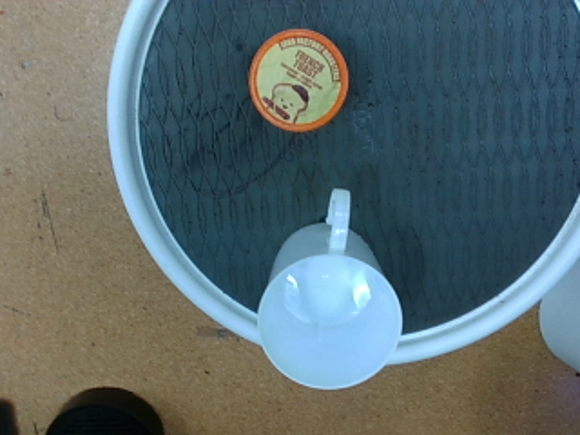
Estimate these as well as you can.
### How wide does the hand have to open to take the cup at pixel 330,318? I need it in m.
Just about 0.068 meters.

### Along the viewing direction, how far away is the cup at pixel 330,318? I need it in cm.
34.2 centimeters from the camera.

